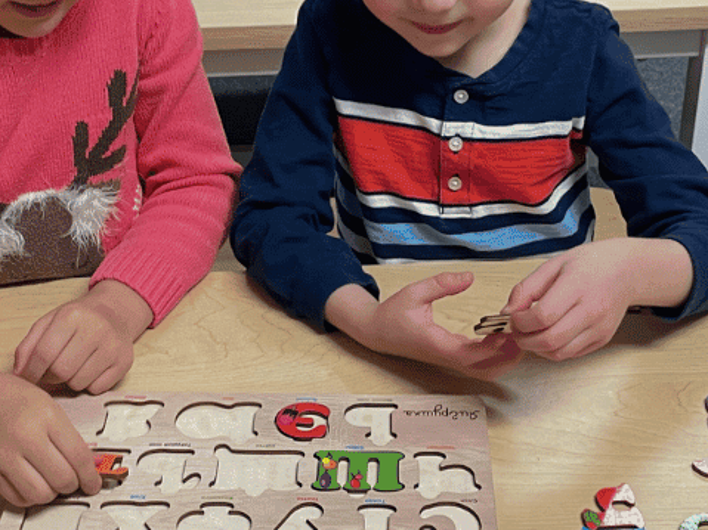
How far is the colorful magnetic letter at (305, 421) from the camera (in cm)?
68.7
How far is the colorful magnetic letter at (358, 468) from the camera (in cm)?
64.8
